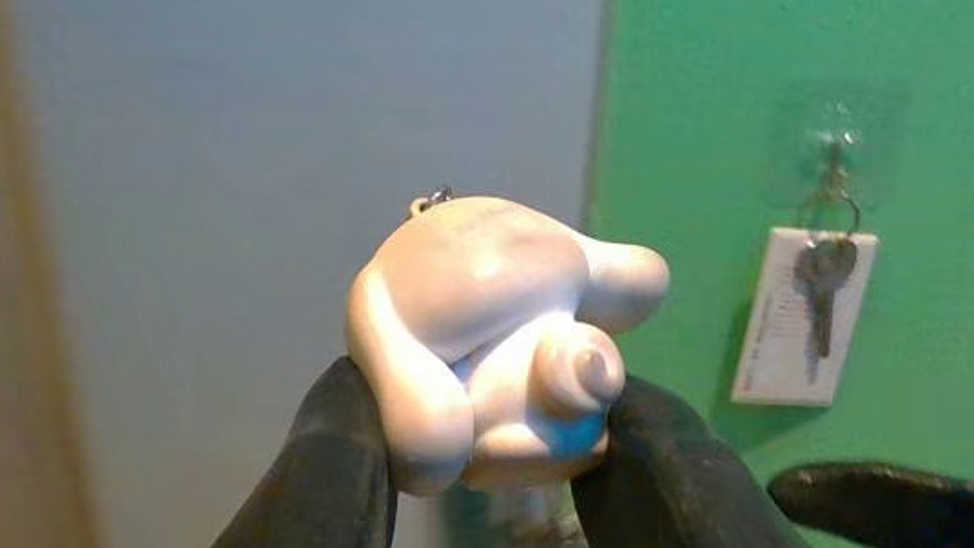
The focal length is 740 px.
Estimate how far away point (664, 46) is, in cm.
31.6
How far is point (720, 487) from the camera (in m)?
0.07
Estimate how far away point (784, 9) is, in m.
0.30
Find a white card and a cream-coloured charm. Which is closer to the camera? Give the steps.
White card: pixel (779, 372), depth: about 35.2 cm
Cream-coloured charm: pixel (485, 309), depth: about 8.6 cm
Depths: 8.6 < 35.2
Answer: cream-coloured charm
